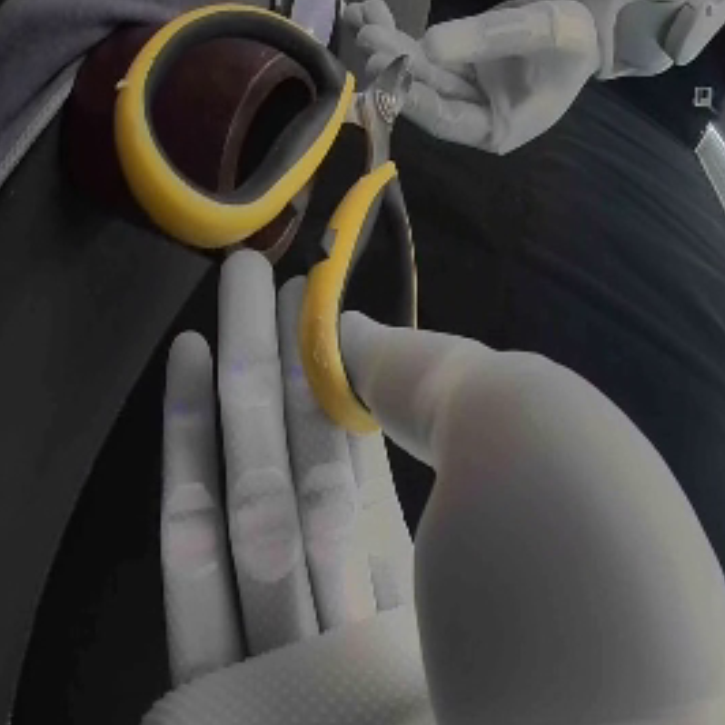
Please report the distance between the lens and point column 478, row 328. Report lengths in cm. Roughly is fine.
79 cm.
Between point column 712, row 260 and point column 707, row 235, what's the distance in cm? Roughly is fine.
15 cm.
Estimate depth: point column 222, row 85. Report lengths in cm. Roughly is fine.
13 cm.
